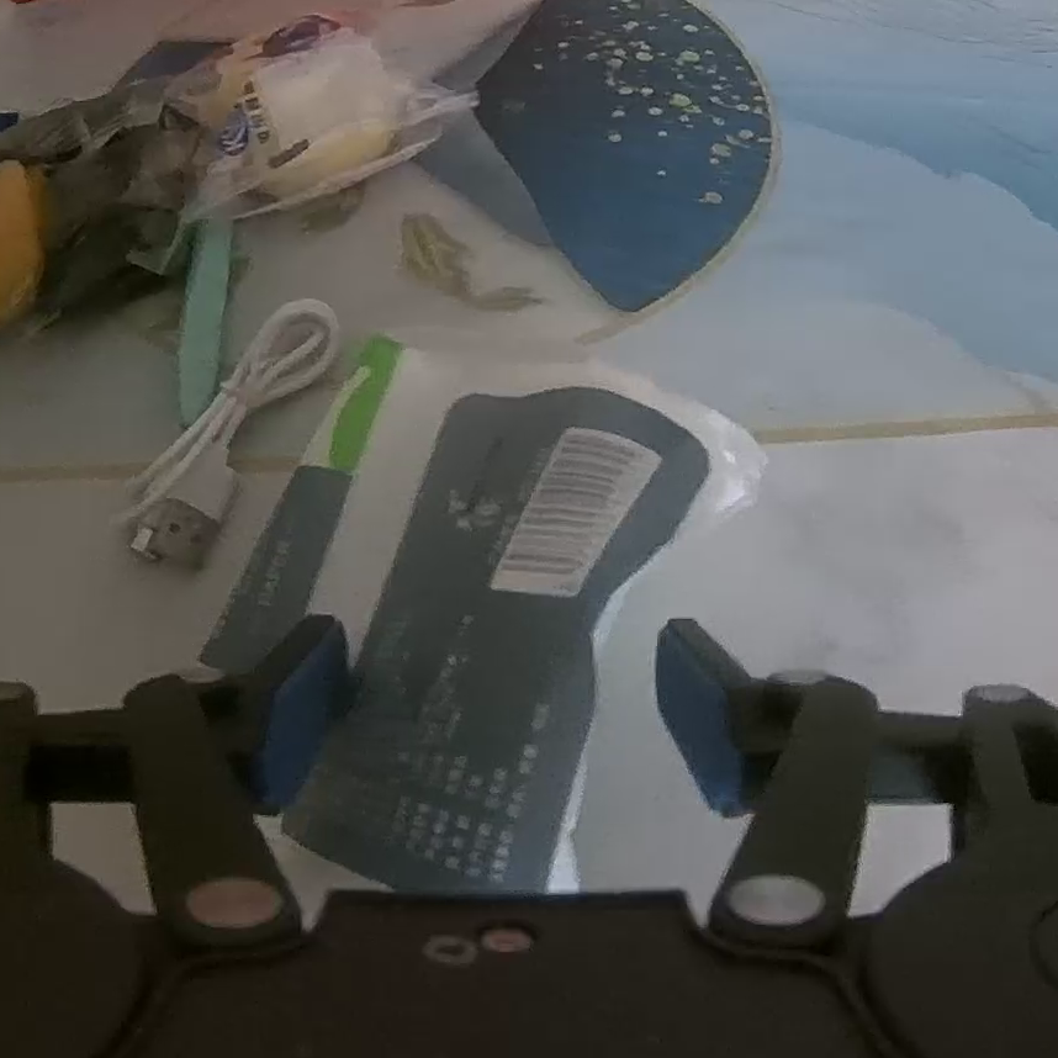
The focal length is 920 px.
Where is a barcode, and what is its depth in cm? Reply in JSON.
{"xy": [516, 567], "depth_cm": 13.9}
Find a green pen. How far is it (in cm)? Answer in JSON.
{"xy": [202, 321], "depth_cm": 23.9}
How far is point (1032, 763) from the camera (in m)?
0.076
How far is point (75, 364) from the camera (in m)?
0.242
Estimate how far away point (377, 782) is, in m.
0.130
